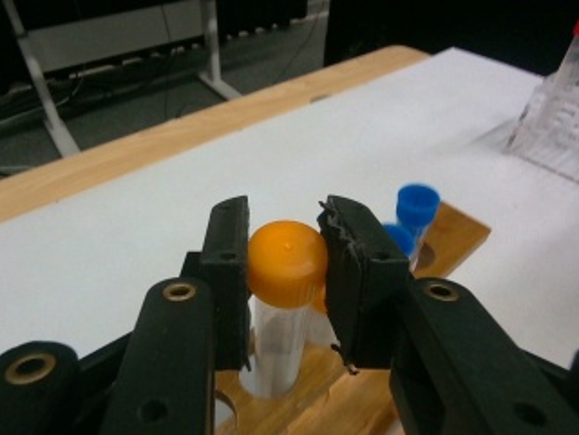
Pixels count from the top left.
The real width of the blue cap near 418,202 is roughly 1.6 centimetres.
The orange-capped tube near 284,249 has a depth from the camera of 8.8 centimetres.
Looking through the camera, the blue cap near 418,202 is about 15.9 centimetres away.
